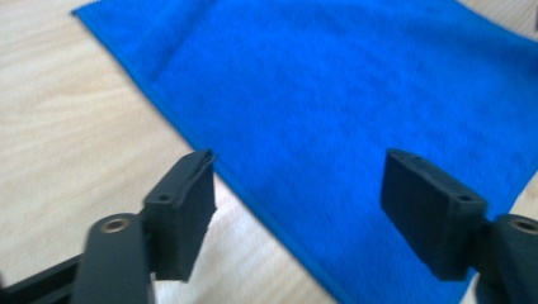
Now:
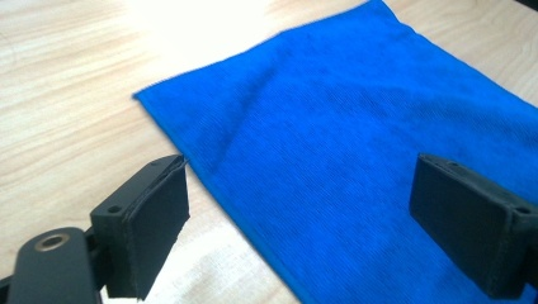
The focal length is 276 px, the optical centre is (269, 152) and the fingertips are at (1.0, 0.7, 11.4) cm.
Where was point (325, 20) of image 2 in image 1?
out of view
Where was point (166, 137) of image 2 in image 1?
[107, 50]
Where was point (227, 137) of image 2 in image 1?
[171, 49]
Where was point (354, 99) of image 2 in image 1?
[310, 16]
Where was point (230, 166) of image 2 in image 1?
[172, 76]
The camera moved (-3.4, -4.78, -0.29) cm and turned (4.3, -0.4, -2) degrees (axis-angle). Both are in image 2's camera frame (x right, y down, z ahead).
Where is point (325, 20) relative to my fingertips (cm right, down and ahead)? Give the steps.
Match in image 1: out of view, so can't triangulate
Depth ≈ 30.0 cm
Right of the camera = (x − centre x) × depth ÷ focal length = (325 − 269) × 30.0 ÷ 276 = 6.1 cm
Down from the camera = (y − centre y) × depth ÷ focal length = (20 − 152) × 30.0 ÷ 276 = -14.3 cm
From the fingertips = (right, down, depth) − fingertips = (6.1, -14.3, 30.0) − (1.0, 0.7, 11.4) = (5.1, -15.0, 18.6) cm
Between the fingers? no
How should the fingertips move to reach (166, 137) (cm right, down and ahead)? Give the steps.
Match in image 1: (107, 50)
Lens distortion: small
With the camera's turn undone = (107, 50) rotated by (-4.3, 0.4, 2) degrees = (117, 68)
Shift in y = 68 − 137 = -69 px
Pixels from centre = 68 − 152 = -84 px
Depth = (focal length × move down − pixels from centre × move ahead) ÷ shift = (276 × (-4.78) − (-84) × (-0.29)) ÷ (-69) = (-1319.28 − 24.36) ÷ (-69) = -1343.64 ÷ (-69) = 19.5 cm
Right of the camera = (x − centre x) × depth ÷ focal length = (166 − 269) × 19.5 ÷ 276 = -7.3 cm
Down from the camera = (y − centre y) × depth ÷ focal length = (137 − 152) × 19.5 ÷ 276 = -1.1 cm
From the fingertips = (right, down, depth) − fingertips = (-7.3, -1.1, 19.5) − (1.0, 0.7, 11.4) = (-8.3, -1.8, 8.1) cm
Between the fingers? no
